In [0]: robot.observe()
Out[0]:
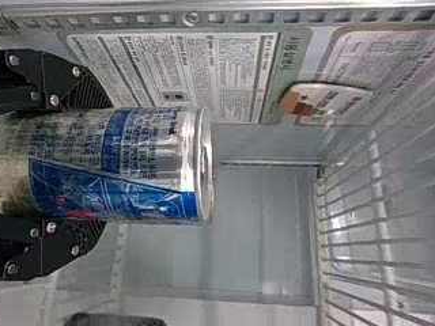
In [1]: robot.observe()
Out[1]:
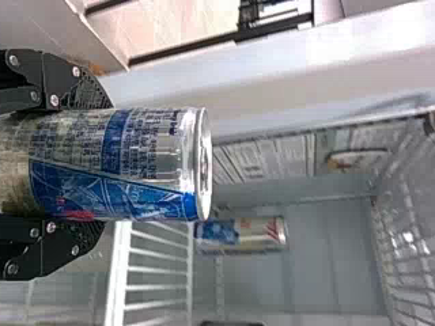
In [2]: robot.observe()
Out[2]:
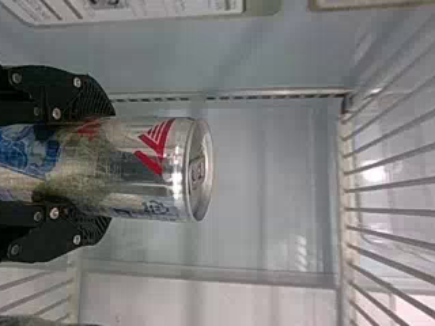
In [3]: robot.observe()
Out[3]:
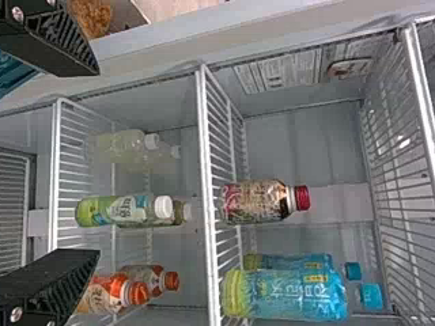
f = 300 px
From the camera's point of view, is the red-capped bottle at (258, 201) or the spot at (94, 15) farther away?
The spot at (94, 15) lies farther out.

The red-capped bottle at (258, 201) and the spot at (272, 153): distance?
Somewhere around 330 mm.

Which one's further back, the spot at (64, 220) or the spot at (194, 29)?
The spot at (64, 220), it's more distant.

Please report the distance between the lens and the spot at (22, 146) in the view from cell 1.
Estimated at 125 mm.

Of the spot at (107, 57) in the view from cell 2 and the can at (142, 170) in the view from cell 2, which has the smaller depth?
Closer: the can at (142, 170) in the view from cell 2

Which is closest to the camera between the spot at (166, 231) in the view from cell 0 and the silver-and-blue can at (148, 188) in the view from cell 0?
The silver-and-blue can at (148, 188) in the view from cell 0 is nearer the lens.

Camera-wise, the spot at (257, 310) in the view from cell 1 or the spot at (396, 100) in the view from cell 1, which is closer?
The spot at (396, 100) in the view from cell 1 is closest.

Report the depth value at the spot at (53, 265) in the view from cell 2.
It's roughly 292 mm from the lens.

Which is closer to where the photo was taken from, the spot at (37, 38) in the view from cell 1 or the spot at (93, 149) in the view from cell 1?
the spot at (93, 149) in the view from cell 1

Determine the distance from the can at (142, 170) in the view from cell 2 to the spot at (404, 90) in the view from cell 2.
It comes to 166 mm.

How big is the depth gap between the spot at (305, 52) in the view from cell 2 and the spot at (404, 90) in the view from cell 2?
About 34 mm further away.

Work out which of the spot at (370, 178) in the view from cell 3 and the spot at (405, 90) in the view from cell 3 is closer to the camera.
Should be the spot at (405, 90) in the view from cell 3.

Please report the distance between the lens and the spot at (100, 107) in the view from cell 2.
Approximately 164 mm.

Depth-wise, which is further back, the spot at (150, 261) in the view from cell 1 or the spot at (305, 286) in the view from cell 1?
The spot at (305, 286) in the view from cell 1, by depth.

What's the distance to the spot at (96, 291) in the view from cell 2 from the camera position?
Depth: 313 mm.

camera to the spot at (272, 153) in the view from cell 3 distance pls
It's 750 mm away.

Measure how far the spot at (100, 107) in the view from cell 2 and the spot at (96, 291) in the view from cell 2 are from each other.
Just about 234 mm.

